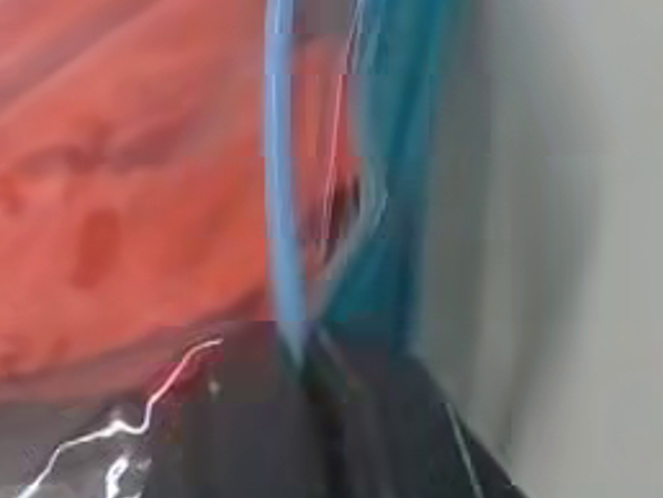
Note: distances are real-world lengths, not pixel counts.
<question>So how far is pixel [656, 409] from pixel [571, 160]?</question>
<answer>About 5.2 centimeters</answer>
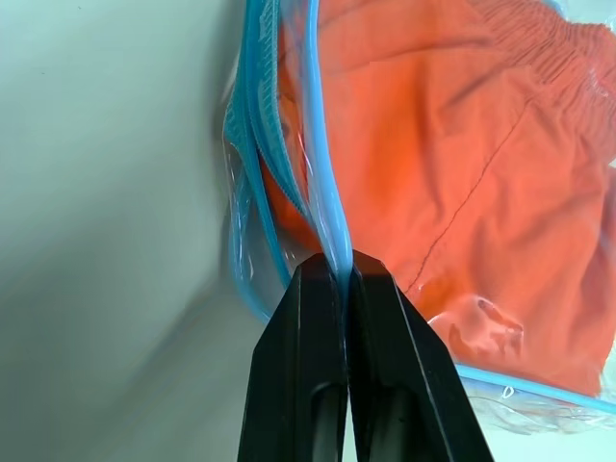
<question>So how far is the orange cloth near [463, 144] from pixel [504, 42]?</question>
<answer>About 7.6 centimeters</answer>
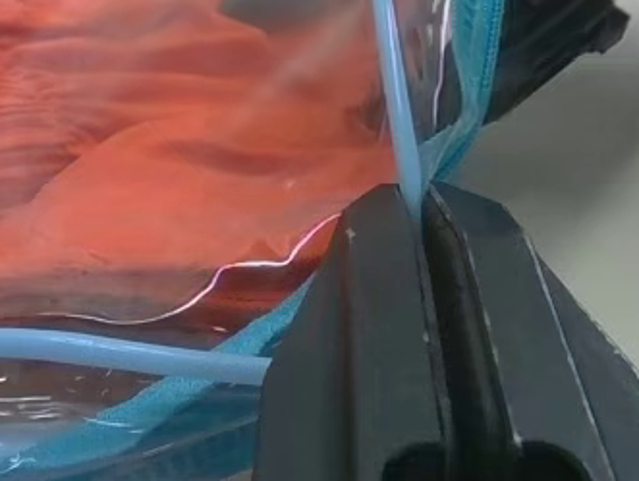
<question>So how far is the cloth near [0, 35] from pixel [277, 387]?</question>
<answer>About 12.7 centimeters</answer>
